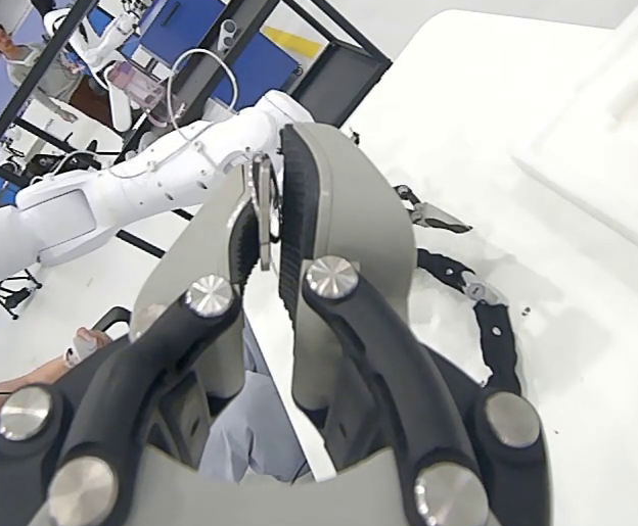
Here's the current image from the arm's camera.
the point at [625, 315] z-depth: 17.1 in
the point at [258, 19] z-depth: 43.3 in
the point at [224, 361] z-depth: 3.6 in
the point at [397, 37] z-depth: 83.0 in
